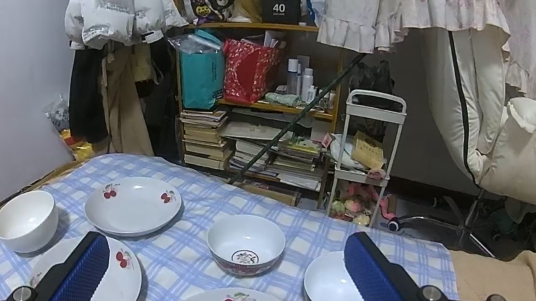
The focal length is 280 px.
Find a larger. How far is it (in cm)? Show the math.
Position in the image: (246, 245)
Edges: (208, 245), (285, 245)
Size in the image = 285 - 208 = 77 px
Real size ≈ 11.6 cm
Distance from the camera = focal length × real size / size in the image = 280 × 11.6 / 77 = 42.2 cm
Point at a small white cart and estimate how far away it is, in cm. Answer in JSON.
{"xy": [368, 152], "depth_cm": 84.9}
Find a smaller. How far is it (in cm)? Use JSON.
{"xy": [334, 290], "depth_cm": 34.7}
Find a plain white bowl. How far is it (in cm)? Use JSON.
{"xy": [25, 222], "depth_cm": 42.8}
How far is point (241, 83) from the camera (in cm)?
109.9
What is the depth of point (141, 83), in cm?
123.5
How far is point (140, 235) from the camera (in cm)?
43.5
